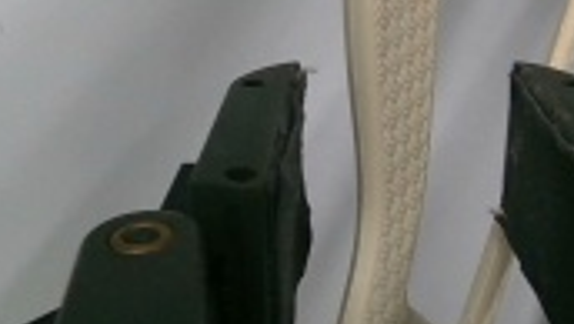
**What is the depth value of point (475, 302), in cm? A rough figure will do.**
Close to 16 cm.

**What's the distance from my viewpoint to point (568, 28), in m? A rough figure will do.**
Its depth is about 0.18 m.

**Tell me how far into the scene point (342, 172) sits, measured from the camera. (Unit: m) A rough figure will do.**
Close to 0.16 m.

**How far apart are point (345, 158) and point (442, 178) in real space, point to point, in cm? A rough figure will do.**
My estimate is 2 cm.

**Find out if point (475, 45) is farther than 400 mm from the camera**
no

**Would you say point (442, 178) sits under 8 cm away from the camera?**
no

